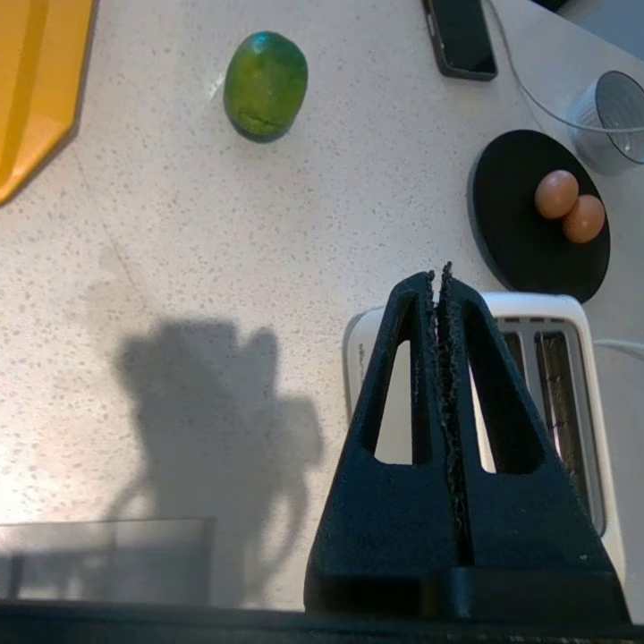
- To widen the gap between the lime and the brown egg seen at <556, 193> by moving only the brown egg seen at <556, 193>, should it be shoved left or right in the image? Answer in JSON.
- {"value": "right"}
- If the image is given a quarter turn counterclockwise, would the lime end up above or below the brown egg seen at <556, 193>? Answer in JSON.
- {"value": "below"}
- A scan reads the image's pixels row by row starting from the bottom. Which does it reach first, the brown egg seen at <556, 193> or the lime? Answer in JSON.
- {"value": "the brown egg"}
